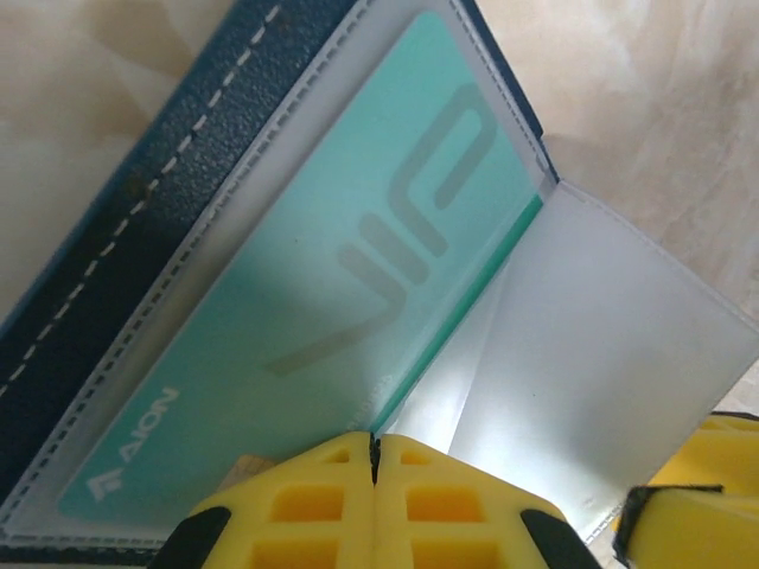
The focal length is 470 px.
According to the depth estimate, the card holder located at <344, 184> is 2.7 inches from the camera.
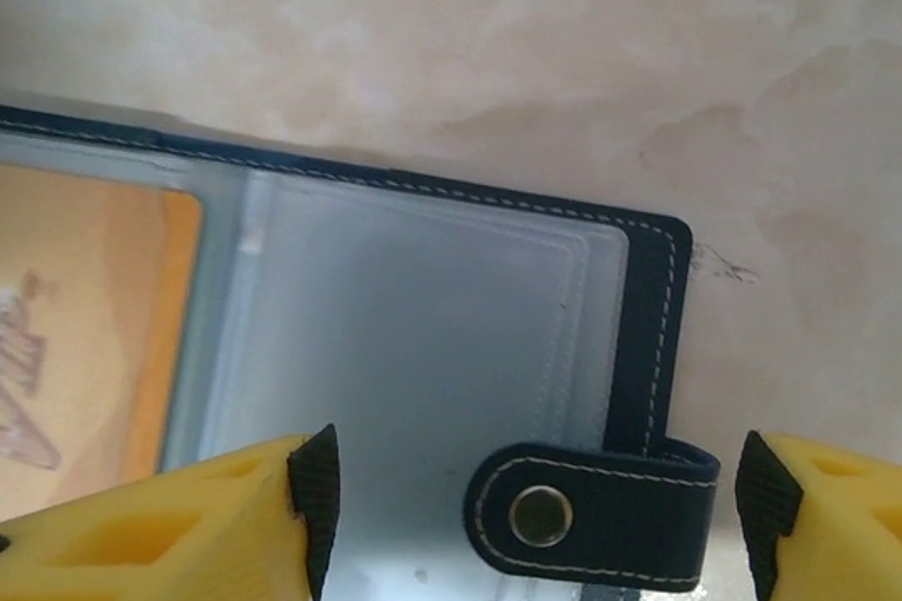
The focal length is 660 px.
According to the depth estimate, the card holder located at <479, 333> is 4.6 inches from the camera.
